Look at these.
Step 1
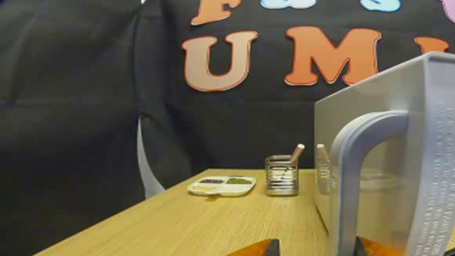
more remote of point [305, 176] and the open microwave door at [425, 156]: point [305, 176]
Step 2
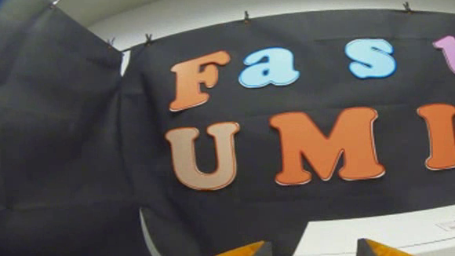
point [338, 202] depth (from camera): 65.7 centimetres
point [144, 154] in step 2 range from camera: 91.4 centimetres
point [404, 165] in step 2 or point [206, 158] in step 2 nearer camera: point [404, 165] in step 2
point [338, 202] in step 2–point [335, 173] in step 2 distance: 10.3 centimetres
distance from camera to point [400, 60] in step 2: 64.1 centimetres
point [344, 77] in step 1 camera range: 83.4 centimetres
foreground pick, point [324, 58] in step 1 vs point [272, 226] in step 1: point [272, 226] in step 1
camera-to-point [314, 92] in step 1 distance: 87.6 centimetres
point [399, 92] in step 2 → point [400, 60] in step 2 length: 13.3 centimetres
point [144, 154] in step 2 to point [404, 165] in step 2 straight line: 89.3 centimetres
